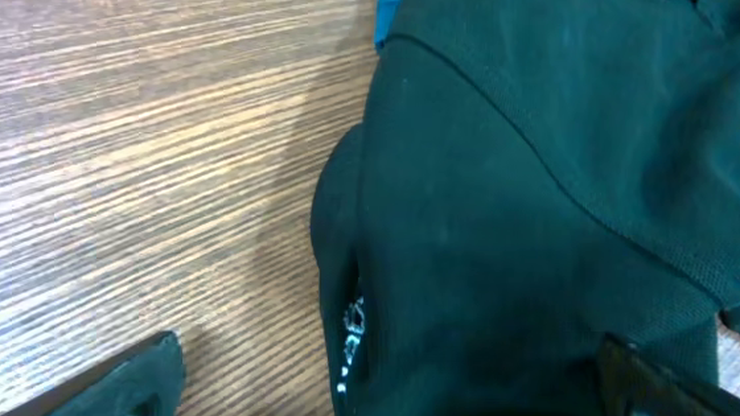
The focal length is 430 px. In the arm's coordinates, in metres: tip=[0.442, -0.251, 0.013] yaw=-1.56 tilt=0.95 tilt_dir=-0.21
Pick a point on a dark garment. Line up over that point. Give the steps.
Dark garment: at (564, 201)
Going straight down, the gripper lands at: (380, 356)
Gap right in the picture ≈ 0.064 m
Gap up in the picture ≈ 0.053 m
Picture right, in the arm's axes = (cos(yaw), sin(yaw)) = (cos(-1.56), sin(-1.56)) = (0.011, -1.000)
Picture up, in the arm's axes = (-sin(yaw), cos(yaw)) = (1.000, 0.011)
Move = gap right · picture right + gap up · picture up = 0.064 · (0.011, -1.000) + 0.053 · (1.000, 0.011) = (0.054, -0.063) m
New position = tip + move = (0.442, -0.251) + (0.054, -0.063) = (0.496, -0.314) m
Length of the move = √(0.054² + (-0.063)²) = 0.083 m
Lined up to begin with (within 0.02 m)? 0.083 ≥ 0.02, so no
